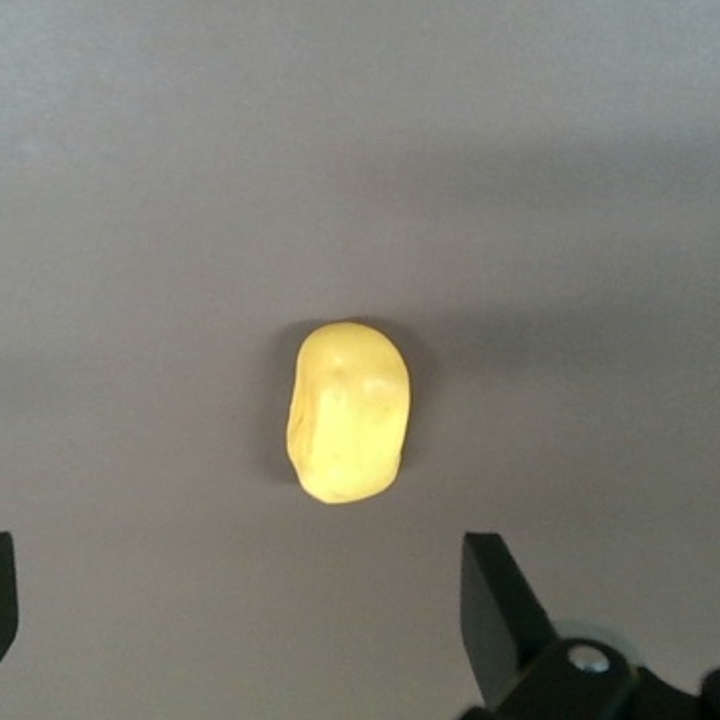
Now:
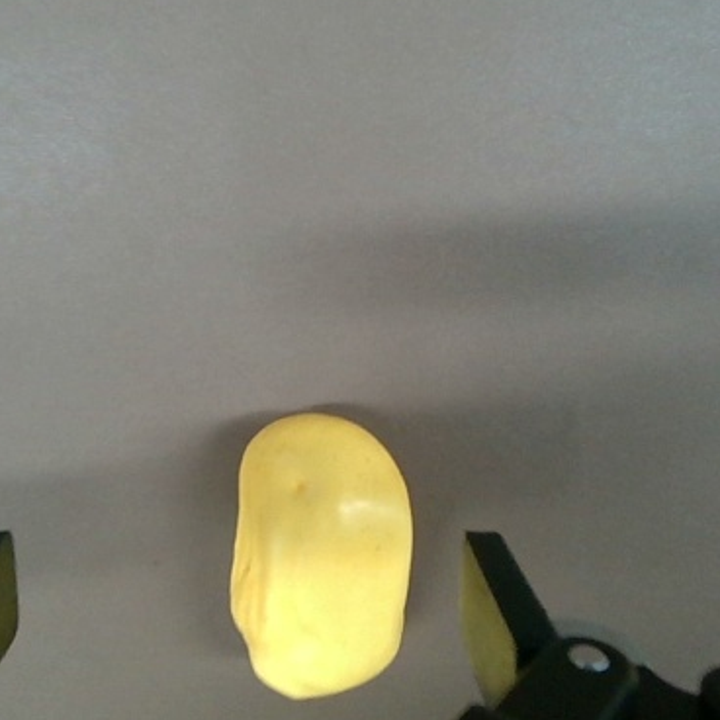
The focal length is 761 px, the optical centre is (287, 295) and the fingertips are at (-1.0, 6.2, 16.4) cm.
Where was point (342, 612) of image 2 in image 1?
[361, 448]
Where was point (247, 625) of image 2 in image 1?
[298, 455]
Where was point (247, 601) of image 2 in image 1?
[299, 440]
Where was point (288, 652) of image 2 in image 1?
[325, 472]
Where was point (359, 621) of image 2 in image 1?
[371, 454]
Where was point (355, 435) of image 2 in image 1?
[376, 338]
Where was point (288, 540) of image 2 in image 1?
[329, 403]
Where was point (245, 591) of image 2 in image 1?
[298, 434]
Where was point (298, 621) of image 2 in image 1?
[332, 452]
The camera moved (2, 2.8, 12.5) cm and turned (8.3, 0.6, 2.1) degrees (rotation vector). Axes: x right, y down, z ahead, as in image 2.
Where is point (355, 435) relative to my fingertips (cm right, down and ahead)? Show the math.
In image 1: (376, 338)
Lens distortion: small
Without the rotation = (376, 338) rotated by (-8.3, -0.6, -2.1) degrees = (373, 447)
Parallax in x = 373 − 355 = 18 px
Pixels from centre = 373 − 287 = 86 px
Depth = (focal length × move right − pixels from centre × move ahead) / parallax = (761 × 2 − 86 × 12.5) / 18 = (1522 − 1075) / 18 = 447 / 18 = 24.8 cm
Right of the camera = (x − centre x) × depth / focal length = (355 − 287) × 24.8 / 761 = 2.2 cm
Down from the camera = (y − centre y) × depth / focal length = (435 − 295) × 24.8 / 761 = 4.6 cm
Offset = (right, down, depth) − fingertips = (2.2, 4.6, 24.8) − (-1.0, 6.2, 16.4) = (3.2, -1.6, 8.4) cm
If I closed now, would that point be between the fingertips? no
